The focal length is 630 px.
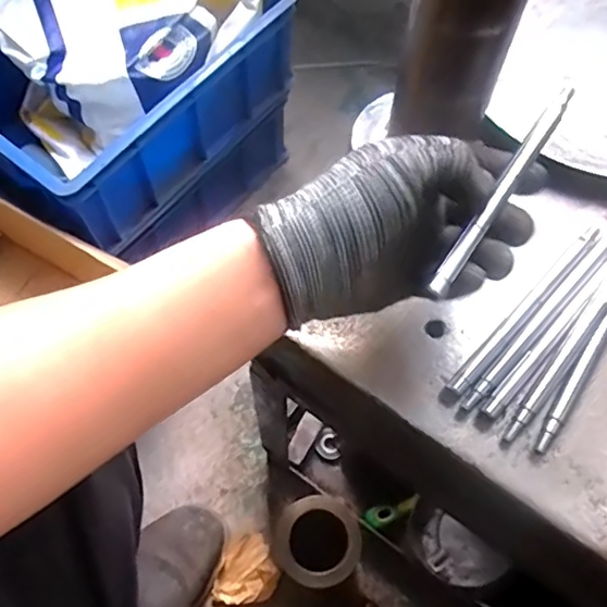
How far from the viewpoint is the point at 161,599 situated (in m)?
0.67

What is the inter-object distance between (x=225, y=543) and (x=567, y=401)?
498 millimetres

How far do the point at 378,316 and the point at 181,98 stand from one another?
43.0 centimetres

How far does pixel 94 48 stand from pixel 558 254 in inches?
27.55

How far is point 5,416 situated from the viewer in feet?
0.91

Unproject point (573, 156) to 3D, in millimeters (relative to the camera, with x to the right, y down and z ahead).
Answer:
(194, -106, 453)

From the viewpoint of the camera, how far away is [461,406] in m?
0.39

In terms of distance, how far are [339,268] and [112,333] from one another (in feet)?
0.38

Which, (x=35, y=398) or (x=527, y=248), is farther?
(x=527, y=248)

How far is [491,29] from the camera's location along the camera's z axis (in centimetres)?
35.4

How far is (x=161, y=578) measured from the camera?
689 mm

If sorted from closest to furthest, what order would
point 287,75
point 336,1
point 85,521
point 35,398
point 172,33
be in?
point 35,398 → point 85,521 → point 172,33 → point 287,75 → point 336,1

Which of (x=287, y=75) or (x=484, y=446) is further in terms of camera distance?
(x=287, y=75)

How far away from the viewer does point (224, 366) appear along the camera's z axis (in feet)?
1.06

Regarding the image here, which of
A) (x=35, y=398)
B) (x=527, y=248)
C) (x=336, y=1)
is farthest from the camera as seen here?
(x=336, y=1)

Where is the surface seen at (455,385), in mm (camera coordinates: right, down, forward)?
(94, 51, 392)

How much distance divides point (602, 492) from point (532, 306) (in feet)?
0.39

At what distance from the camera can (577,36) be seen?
50.3 cm

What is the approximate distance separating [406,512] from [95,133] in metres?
0.61

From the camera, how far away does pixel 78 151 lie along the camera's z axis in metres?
0.78

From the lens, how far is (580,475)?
14.73 inches

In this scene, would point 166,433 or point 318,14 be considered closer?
point 166,433

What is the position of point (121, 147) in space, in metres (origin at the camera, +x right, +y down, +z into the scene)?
(-0.199, -0.170, 0.684)
